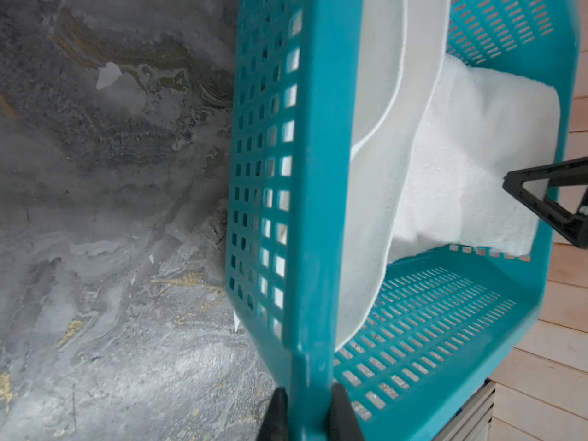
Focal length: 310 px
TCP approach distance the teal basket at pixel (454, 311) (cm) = 12.8
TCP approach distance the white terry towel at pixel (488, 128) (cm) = 22.5
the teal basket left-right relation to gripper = right
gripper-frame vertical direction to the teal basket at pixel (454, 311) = down
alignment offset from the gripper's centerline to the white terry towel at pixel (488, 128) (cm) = right: 16.7 / up: 3.6
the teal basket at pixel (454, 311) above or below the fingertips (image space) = above
